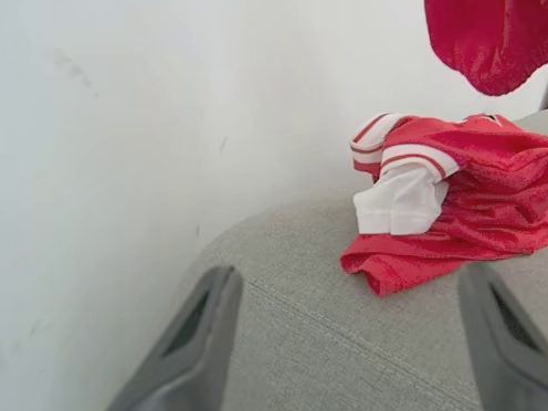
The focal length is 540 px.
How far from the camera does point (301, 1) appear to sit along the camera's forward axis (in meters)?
0.61

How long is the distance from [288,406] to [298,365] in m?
0.03

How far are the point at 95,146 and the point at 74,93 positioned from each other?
1.95 inches

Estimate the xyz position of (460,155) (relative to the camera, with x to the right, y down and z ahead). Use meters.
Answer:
(0.130, -0.035, 0.366)

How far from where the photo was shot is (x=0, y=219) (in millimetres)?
440

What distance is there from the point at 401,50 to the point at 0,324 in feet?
2.07

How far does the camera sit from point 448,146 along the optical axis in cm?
37.5

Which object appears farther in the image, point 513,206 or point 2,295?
point 2,295

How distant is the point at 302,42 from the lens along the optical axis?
63.8 centimetres

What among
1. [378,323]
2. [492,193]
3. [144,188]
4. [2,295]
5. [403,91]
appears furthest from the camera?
[403,91]

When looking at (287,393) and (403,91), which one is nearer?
(287,393)

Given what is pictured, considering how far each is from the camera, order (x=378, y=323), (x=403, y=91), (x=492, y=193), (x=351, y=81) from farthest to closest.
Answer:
1. (x=403, y=91)
2. (x=351, y=81)
3. (x=492, y=193)
4. (x=378, y=323)

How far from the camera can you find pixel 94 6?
0.44m

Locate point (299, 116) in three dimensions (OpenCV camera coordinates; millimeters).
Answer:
(35, -111, 683)

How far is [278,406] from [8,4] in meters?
0.33

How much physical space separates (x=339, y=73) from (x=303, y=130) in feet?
0.30

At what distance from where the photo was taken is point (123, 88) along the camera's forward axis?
1.586 feet

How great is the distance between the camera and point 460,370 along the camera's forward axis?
0.31 meters

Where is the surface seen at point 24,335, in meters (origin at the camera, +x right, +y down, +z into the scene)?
(-0.217, 0.115, 0.491)

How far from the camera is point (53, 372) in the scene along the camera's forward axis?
1.736ft

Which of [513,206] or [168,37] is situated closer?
[513,206]

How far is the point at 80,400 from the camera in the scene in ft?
1.86

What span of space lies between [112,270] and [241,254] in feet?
0.57
